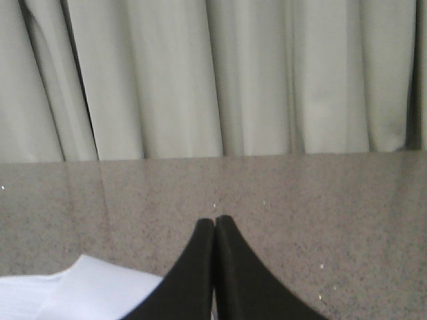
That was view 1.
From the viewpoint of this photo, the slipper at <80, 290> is 255 mm away.
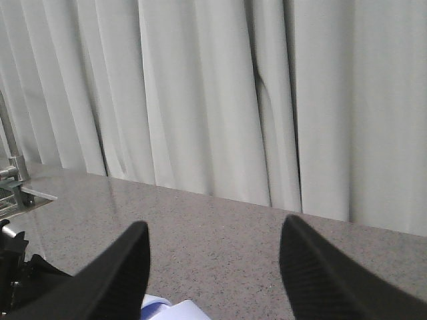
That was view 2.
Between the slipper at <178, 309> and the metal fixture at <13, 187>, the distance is 971 mm.
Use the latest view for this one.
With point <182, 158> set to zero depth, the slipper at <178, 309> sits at -586 mm.
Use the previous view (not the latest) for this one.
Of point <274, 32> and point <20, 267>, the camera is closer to point <20, 267>.
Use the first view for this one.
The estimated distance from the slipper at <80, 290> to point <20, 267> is 168 mm.
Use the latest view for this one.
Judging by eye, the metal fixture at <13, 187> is 1034 mm from the camera.
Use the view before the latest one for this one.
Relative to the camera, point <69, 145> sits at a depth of 696 mm.
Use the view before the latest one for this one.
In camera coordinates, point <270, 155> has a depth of 681 mm.
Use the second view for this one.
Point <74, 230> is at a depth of 732 mm.
